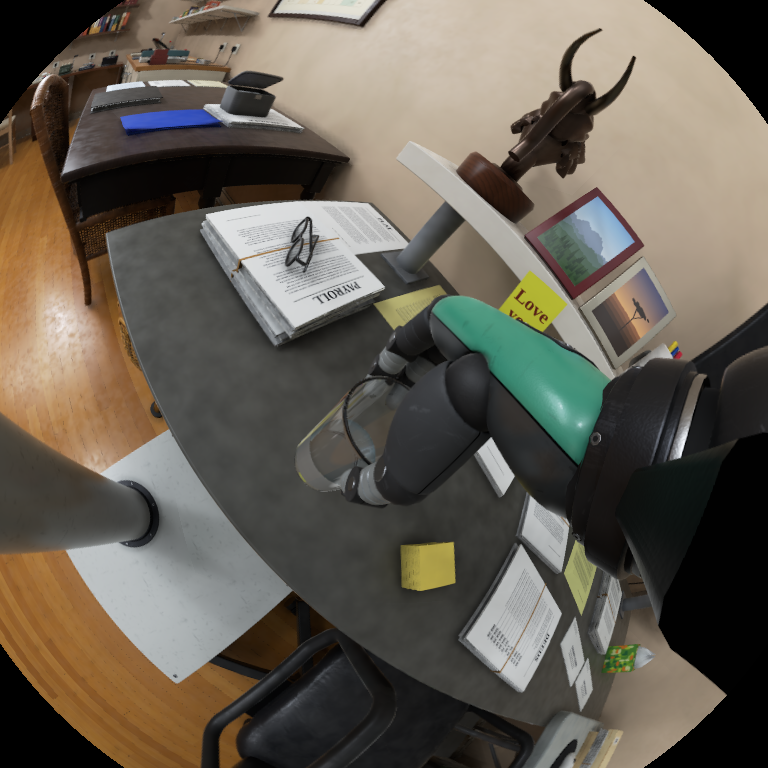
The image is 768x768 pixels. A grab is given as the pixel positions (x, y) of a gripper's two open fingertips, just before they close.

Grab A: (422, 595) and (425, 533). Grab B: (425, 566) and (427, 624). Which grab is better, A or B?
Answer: A

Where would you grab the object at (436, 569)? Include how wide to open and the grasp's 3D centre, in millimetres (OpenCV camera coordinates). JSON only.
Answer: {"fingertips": [[415, 592], [430, 536]], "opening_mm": 85, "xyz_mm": [53, 242, 319]}

